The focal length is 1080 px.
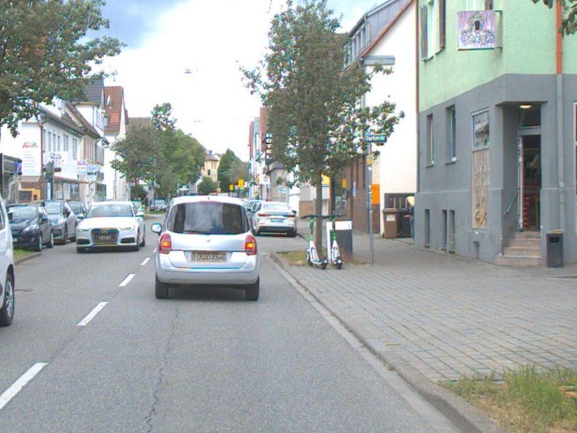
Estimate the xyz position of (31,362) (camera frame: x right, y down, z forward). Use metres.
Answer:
(-2.46, 1.34, 10.24)

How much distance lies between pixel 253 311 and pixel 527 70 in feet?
36.3

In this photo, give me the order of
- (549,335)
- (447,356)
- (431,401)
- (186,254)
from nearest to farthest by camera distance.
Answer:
(431,401) < (447,356) < (549,335) < (186,254)

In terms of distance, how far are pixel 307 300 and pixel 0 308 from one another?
6009 millimetres

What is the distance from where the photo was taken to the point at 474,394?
850 centimetres

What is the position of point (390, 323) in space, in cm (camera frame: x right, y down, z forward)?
(127, 128, 1379)

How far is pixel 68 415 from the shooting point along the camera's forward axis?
774 centimetres

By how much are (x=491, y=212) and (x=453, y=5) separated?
256 inches

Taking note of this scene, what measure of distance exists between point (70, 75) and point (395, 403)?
20.9 m

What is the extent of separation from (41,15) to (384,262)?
11158 millimetres

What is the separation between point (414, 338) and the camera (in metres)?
12.5

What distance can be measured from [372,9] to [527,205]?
23.6 m

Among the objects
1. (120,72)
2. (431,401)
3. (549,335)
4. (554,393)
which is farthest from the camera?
(120,72)

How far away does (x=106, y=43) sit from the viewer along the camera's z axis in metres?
28.9

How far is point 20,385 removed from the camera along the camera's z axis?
888 cm

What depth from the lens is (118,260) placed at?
27.9 meters

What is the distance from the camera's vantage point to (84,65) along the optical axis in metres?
27.0

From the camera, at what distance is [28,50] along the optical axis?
2926cm

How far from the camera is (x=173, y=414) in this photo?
7906mm

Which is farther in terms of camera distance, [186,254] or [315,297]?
[315,297]

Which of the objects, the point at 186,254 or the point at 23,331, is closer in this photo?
the point at 23,331

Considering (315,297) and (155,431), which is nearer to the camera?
(155,431)

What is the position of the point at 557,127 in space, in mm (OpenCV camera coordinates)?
(5822, -1853, 24107)
